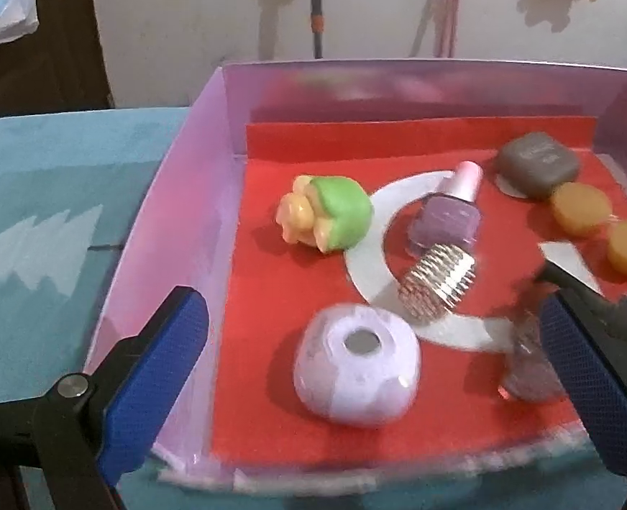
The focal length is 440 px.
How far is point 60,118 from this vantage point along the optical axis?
36.7cm

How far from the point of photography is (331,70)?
10.27 inches

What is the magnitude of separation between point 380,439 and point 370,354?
3.6 centimetres

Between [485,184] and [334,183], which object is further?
[485,184]

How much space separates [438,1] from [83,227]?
115.0 centimetres

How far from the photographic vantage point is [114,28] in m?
1.132

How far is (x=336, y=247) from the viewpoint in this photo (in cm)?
22.5

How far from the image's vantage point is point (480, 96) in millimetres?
270

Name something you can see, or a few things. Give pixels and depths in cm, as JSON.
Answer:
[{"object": "white rounded case", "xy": [357, 370], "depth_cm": 15.5}, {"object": "ribbed metal cylinder", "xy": [438, 283], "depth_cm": 18.8}]

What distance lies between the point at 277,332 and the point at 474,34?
122.4 centimetres

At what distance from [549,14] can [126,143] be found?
1.268 metres

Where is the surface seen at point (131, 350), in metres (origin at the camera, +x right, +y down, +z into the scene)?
(-0.040, 0.022, 0.090)

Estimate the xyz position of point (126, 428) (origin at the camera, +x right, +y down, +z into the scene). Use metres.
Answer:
(-0.037, 0.035, 0.077)

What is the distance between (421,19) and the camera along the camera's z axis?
1.090 m

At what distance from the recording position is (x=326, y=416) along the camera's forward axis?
158 mm

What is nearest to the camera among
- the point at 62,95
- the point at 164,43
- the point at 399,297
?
the point at 399,297

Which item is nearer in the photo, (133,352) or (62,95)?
(133,352)

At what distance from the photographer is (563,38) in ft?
3.572
